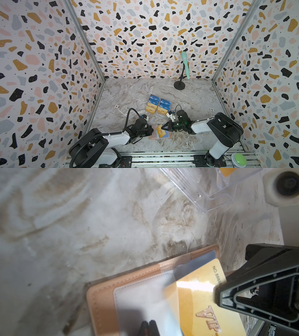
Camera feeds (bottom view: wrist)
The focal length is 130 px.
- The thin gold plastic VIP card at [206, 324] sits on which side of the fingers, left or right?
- Right.
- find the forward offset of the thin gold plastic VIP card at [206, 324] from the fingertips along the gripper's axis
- 0.8 in.
